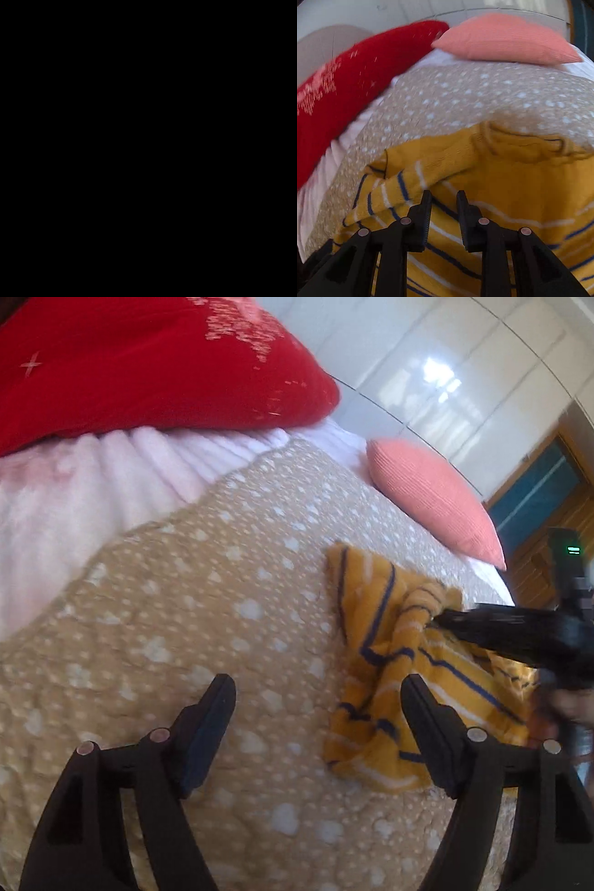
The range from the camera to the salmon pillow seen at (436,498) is 20 inches.
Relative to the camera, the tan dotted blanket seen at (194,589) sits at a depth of 6 inches.
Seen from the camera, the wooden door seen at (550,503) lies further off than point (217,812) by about 85 inches.
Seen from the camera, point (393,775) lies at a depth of 4 inches.
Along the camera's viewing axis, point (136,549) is 6 inches out.
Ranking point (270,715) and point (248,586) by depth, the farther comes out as point (248,586).
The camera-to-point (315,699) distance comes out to 6 inches.
